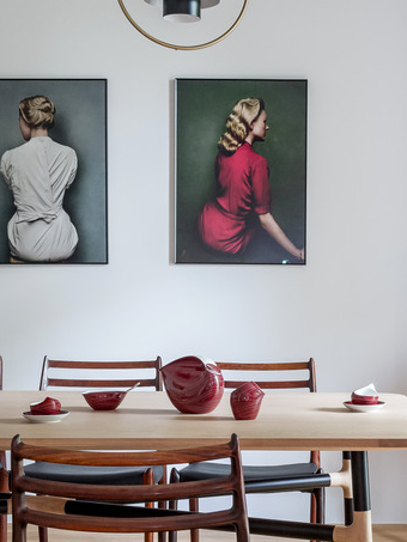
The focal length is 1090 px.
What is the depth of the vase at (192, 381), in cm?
287.6
